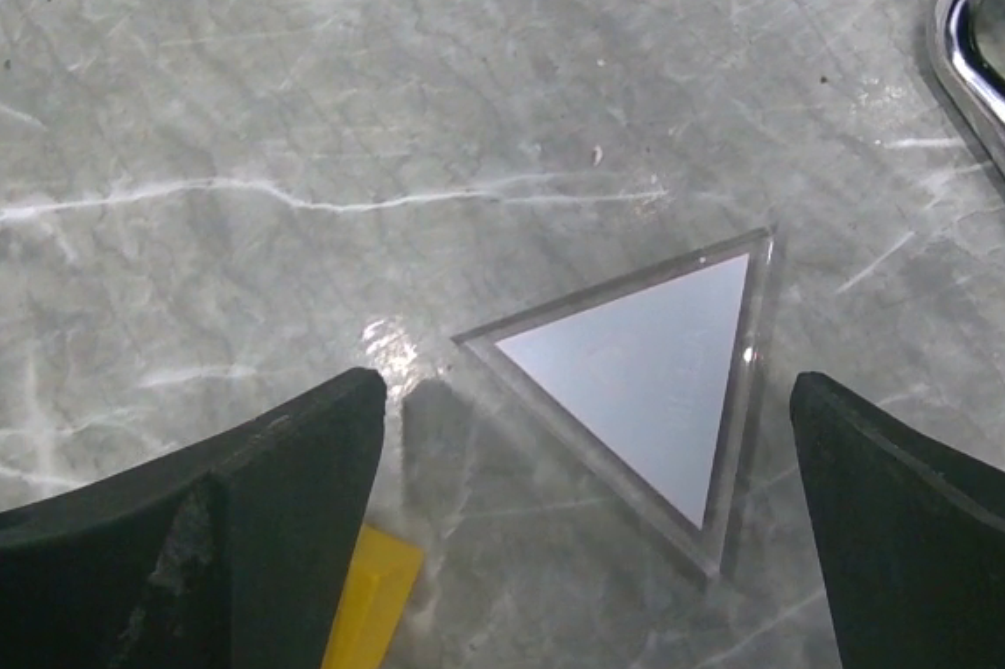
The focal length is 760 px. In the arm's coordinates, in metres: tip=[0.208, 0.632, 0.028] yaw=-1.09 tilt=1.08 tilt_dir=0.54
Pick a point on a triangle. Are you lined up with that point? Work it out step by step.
Triangle: pixel (645, 391)
Where the gripper would land if it went straight down: (591, 392)
Error right in the picture ~ 0.011 m
Error up in the picture ~ 0.000 m
Picture right, in the arm's axes = (cos(yaw), sin(yaw)) = (cos(-1.09), sin(-1.09)) = (0.462, -0.887)
Picture up, in the arm's axes = (-sin(yaw), cos(yaw)) = (0.887, 0.462)
Move = error right * picture right + error up * picture up = 0.011 * (0.462, -0.887) + 0.000 * (0.887, 0.462) = (0.005, -0.010) m
New position = tip + move = (0.208, 0.632) + (0.005, -0.010) = (0.213, 0.622) m
Distance to move = sqrt(0.005**2 + (-0.010)**2) = 0.011 m
Lined up (within 0.02 m)? 0.011 < 0.02, so yes
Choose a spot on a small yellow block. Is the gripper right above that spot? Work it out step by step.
Small yellow block: pixel (365, 612)
Where the gripper would land if it went straight down: (591, 392)
Error right in the picture ~ -0.036 m
Error up in the picture ~ -0.040 m
Picture right, in the arm's axes = (cos(yaw), sin(yaw)) = (cos(-1.09), sin(-1.09)) = (0.462, -0.887)
Picture up, in the arm's axes = (-sin(yaw), cos(yaw)) = (0.887, 0.462)
Move = error right * picture right + error up * picture up = -0.036 * (0.462, -0.887) + (-0.040) * (0.887, 0.462) = (-0.052, 0.013) m
New position = tip + move = (0.208, 0.632) + (-0.052, 0.013) = (0.156, 0.645) m
Distance to move = sqrt((-0.052)**2 + 0.013**2) = 0.054 m
Lined up (within 0.02 m)? 0.054 >= 0.02, so no
